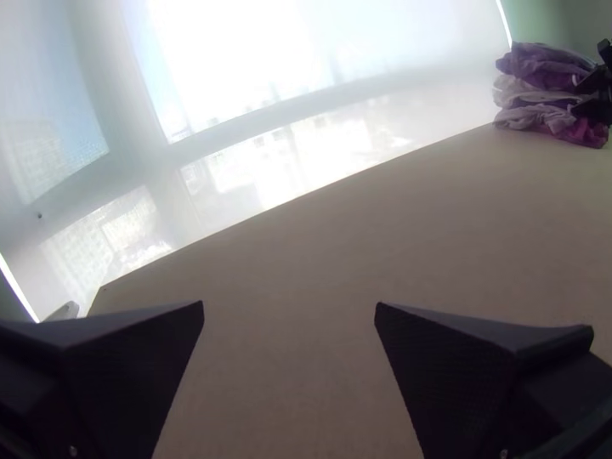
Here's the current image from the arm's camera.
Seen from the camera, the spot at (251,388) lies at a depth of 207 millimeters.
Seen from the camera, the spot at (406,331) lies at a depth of 85 millimeters.
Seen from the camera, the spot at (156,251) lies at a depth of 640 millimeters.
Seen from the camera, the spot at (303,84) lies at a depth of 640 millimeters.
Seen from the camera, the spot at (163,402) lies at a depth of 69 millimeters.
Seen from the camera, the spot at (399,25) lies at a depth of 656 millimeters.
